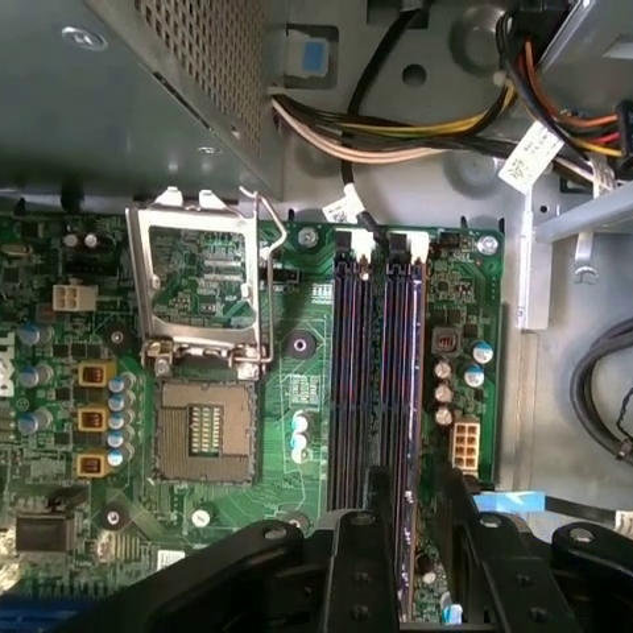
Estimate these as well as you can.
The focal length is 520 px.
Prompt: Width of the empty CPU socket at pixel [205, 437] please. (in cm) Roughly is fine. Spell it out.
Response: Four centimetres.

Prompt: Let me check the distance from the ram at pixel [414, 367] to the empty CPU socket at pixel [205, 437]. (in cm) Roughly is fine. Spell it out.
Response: Nine centimetres.

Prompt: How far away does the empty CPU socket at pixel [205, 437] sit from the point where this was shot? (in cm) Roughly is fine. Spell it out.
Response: Twenty-one centimetres.

